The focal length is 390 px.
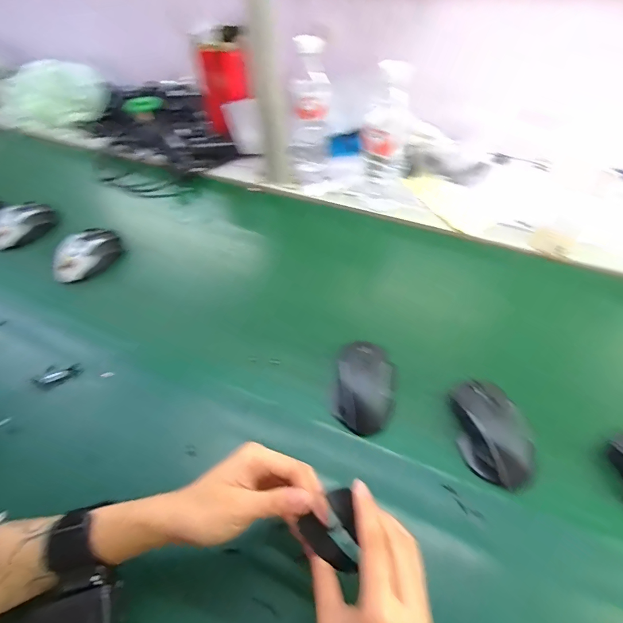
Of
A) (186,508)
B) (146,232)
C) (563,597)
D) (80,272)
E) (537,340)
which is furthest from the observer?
(537,340)

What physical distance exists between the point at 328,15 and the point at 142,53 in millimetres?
1255

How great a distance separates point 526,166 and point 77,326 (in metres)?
0.875

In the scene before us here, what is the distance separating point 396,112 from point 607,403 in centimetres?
63.2

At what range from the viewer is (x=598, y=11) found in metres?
0.684

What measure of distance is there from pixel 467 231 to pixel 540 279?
26.3cm

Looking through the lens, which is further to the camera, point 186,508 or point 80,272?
point 80,272

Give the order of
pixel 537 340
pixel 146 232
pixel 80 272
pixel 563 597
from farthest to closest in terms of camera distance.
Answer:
pixel 537 340 → pixel 146 232 → pixel 80 272 → pixel 563 597

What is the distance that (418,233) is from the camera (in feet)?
2.881

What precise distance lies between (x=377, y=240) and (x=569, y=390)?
19.15 inches

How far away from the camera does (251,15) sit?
575 millimetres

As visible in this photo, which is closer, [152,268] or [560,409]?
[152,268]

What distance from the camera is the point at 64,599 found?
297 millimetres

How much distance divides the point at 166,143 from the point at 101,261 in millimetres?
319

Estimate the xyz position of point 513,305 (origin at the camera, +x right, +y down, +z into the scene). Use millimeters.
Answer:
(432, -12, 836)

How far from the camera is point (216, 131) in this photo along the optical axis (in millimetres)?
911

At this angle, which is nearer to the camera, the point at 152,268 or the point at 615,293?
the point at 152,268

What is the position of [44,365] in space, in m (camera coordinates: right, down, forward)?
(-0.338, 0.068, 0.495)

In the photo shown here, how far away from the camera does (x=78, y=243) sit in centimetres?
62.2

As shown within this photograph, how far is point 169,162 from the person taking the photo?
2.580 feet

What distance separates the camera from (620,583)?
348 mm

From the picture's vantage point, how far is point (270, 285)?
819 millimetres

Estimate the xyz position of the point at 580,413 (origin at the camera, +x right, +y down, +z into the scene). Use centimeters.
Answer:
(50.9, 19.2, 73.9)
